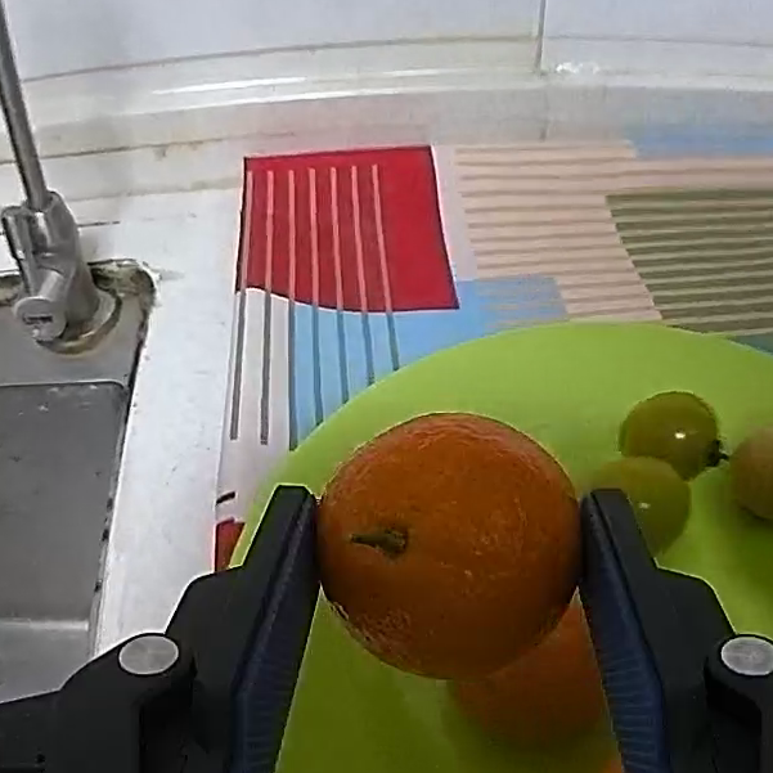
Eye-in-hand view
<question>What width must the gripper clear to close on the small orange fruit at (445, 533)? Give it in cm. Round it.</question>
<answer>4 cm</answer>
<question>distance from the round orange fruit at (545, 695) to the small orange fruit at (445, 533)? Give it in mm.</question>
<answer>80 mm</answer>
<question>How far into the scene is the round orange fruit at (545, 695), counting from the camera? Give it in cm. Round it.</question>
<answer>16 cm</answer>
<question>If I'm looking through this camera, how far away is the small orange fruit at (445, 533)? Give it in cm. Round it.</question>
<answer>10 cm</answer>
